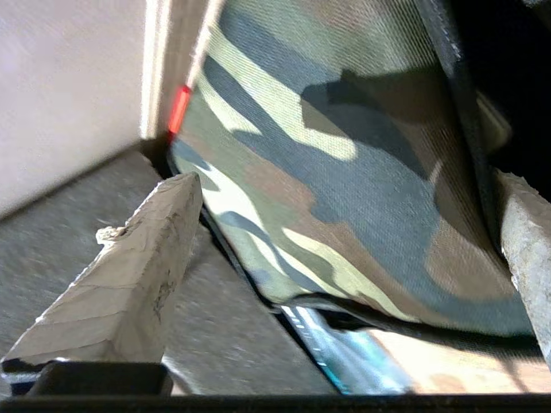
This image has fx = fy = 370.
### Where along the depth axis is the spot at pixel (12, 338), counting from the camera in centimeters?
61.3 centimeters, roughly.

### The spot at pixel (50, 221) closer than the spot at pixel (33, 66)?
no

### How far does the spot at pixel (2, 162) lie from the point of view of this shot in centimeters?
Looks like 52.5 centimeters.

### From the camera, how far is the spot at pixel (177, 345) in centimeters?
The spot at pixel (177, 345) sits about 70.5 centimeters away.

